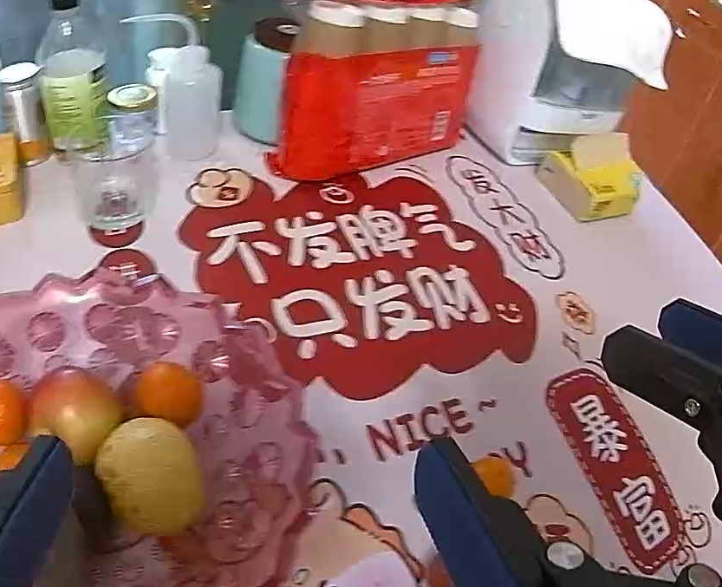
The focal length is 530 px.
How far is the spot at (459, 101) beyond the spot at (442, 393) as seen from the camera, in m? Answer in a sentence. The additional distance from the camera to the spot at (459, 101), beyond the spot at (442, 393), is 0.21 m.
In terms of distance from the camera, does the spot at (650, 255) exceed the spot at (371, 84)? yes
I need to know: is the spot at (389, 484) over 0.17 m from the camera? yes
What's the straight distance from the spot at (366, 166) over to the spot at (389, 484), in m? Answer in a sentence. The 3D distance between the spot at (366, 166) and the spot at (389, 484) comes to 0.38 m.
What's the camera depth reading for the spot at (366, 166), in m? Answer in a sentence. The range from the camera to the spot at (366, 166) is 0.62 m.
distance from the spot at (650, 255) to the spot at (178, 138), in m? Answer in a sentence. In the real scene, the spot at (650, 255) and the spot at (178, 138) are separated by 0.64 m, point to point.
How distant is the spot at (459, 101) from the spot at (371, 84), in m? Answer in a sentence. In the real scene, the spot at (371, 84) and the spot at (459, 101) are separated by 0.17 m, point to point.
How far away from the viewer does the spot at (178, 138) sit, in m? Answer in a sentence. Relative to the camera, the spot at (178, 138) sits at a depth of 0.55 m.
